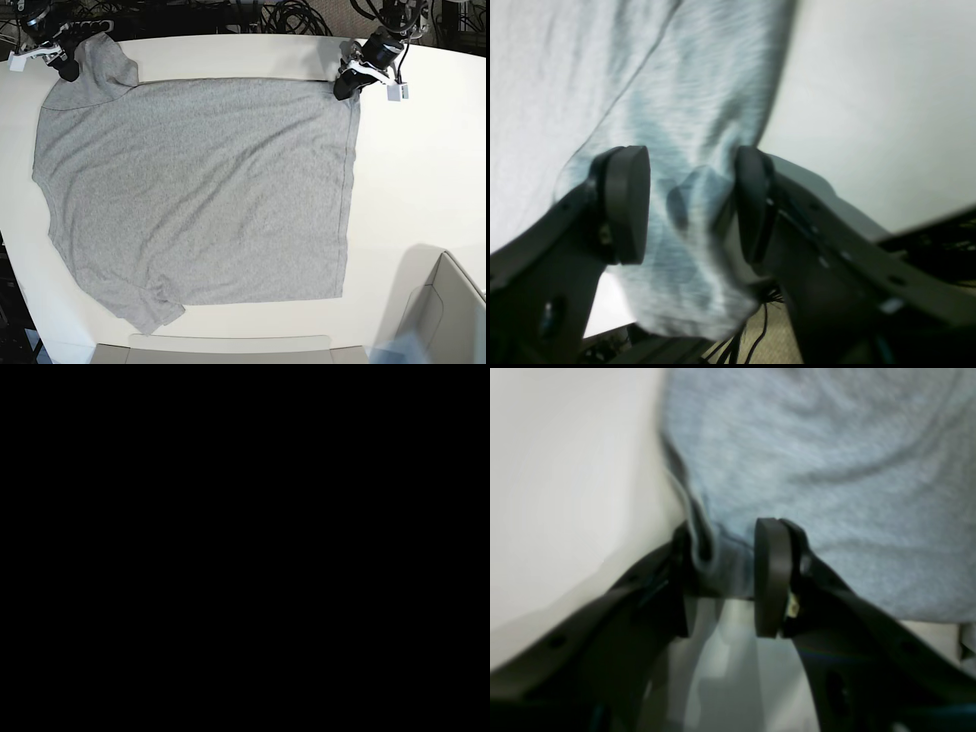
Please report how much more distance separates the camera from the surface at (779,161) than from the surface at (602,200). (Unit: m) Round it.
Answer:
approx. 0.03 meters
How far is the surface at (565,151) to the T-shirt at (534,101)? (Unit: m) Round it.
Answer:
approx. 0.07 meters
What depth does the camera see the T-shirt at (534,101) at? (Unit: m) Round it.
Answer:
approx. 0.23 meters
Does the surface at (939,16) fall at a range of less than 0.05 meters from the camera? Write 1 for yes and 0 for no.
Answer:
0
Tell me the distance from the viewpoint to the surface at (598,143). (Unit: m) Round it.
Answer:
approx. 0.18 meters
Find out if the surface at (668,303) is farther than 0.29 meters from the camera
Write 1 for yes and 0 for no.
Answer:
0
camera to the surface at (544,27) distance pls
(Unit: m) Round it.
Answer:
approx. 0.21 meters
Distance of the surface at (565,151) from the lens? (Unit: m) Round it.
Answer:
approx. 0.20 meters
